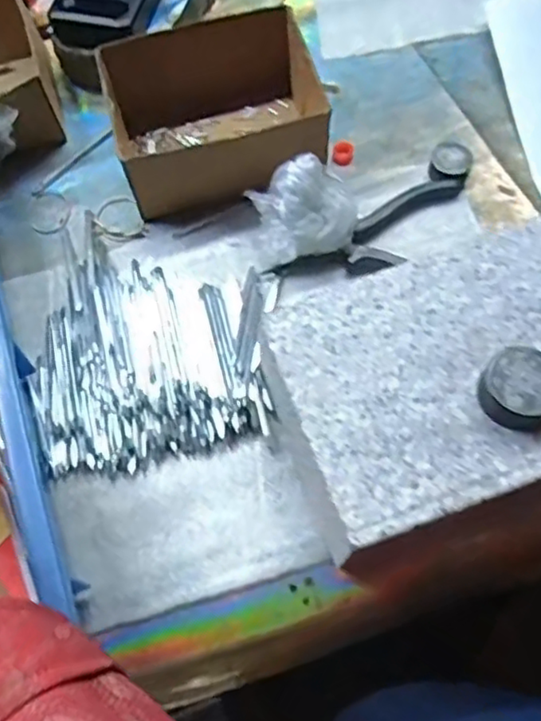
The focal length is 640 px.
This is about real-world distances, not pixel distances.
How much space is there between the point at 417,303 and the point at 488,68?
30.0 centimetres

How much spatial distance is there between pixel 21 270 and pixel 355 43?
0.35m

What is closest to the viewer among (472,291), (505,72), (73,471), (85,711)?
(85,711)

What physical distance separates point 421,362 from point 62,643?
8.74 inches

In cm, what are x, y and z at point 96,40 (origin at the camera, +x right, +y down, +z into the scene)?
(-14.2, -26.0, 51.7)

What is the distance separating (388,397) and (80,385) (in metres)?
0.21

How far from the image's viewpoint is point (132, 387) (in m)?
0.41

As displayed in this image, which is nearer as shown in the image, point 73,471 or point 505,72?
point 73,471

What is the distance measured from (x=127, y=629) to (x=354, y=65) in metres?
0.48

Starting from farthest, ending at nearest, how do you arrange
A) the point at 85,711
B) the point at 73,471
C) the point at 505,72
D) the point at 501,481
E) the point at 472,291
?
the point at 505,72
the point at 73,471
the point at 472,291
the point at 501,481
the point at 85,711

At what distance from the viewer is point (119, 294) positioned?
44.3cm

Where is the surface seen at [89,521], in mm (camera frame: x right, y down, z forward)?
(-112, 100, 394)

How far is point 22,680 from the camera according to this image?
224 mm

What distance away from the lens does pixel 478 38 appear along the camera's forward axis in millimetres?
560

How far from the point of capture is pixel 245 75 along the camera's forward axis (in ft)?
1.71

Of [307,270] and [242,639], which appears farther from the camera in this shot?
[307,270]

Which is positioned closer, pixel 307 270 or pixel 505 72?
pixel 307 270

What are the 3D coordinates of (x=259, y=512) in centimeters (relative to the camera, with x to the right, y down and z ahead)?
(-0.7, 9.4, 39.5)

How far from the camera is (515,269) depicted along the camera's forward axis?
0.37 m

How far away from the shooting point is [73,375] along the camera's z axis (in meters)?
0.43

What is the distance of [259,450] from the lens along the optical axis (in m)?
0.41

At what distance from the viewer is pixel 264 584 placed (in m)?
0.38

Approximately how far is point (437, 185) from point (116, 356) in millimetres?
269
